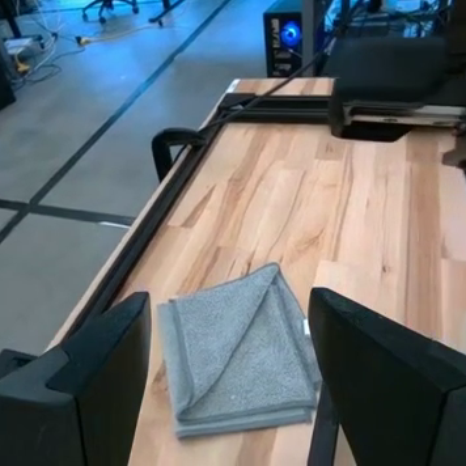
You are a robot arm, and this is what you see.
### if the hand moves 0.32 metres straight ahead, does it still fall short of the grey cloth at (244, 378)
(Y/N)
N

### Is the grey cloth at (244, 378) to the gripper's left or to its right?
right

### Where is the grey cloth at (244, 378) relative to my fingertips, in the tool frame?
0.042 metres right, 0.215 metres down and 0.240 metres forward

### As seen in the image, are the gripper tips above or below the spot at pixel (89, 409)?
above

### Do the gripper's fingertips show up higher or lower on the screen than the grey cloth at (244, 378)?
higher

